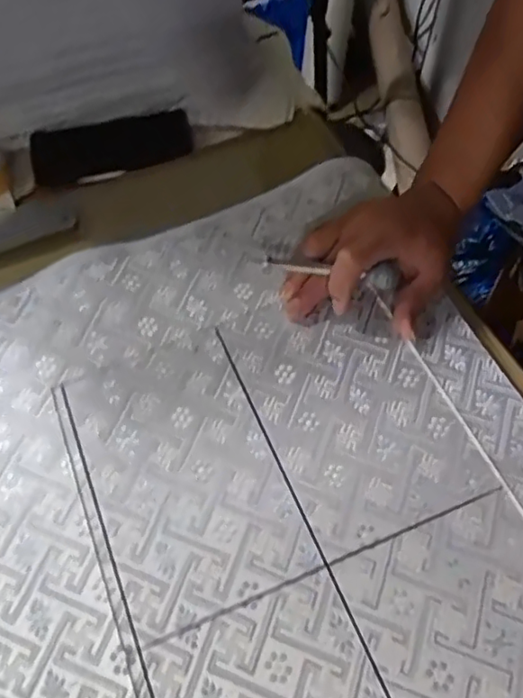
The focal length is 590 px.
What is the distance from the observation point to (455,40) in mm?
1864

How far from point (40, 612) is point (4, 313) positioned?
24.8 centimetres

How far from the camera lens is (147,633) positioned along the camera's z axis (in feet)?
1.123

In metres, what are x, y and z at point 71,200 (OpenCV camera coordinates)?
(-0.179, -0.138, 0.590)

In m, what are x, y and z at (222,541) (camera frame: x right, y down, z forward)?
(-0.026, 0.128, 0.377)

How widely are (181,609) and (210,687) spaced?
0.049 metres

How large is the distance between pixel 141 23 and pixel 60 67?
9.2cm

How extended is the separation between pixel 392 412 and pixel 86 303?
0.260 metres

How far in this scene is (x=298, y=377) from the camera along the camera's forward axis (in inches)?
17.58

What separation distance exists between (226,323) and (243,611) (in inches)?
8.97

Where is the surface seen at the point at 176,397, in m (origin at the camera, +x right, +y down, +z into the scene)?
(-0.063, 0.038, 0.443)

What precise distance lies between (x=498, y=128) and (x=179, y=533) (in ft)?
1.253

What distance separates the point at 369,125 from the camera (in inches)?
85.13

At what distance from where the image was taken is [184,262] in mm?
525

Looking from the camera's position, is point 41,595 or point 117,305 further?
point 117,305

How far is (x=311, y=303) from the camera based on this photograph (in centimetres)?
47.3

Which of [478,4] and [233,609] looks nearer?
[233,609]

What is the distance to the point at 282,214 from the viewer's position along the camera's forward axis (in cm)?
55.1

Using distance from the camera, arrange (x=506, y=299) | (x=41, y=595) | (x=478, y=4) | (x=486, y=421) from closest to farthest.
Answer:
(x=41, y=595)
(x=486, y=421)
(x=506, y=299)
(x=478, y=4)

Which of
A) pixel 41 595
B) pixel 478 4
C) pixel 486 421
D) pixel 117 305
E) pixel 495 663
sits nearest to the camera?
pixel 495 663

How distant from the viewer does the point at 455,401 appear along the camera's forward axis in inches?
16.75

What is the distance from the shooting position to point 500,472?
1.278ft
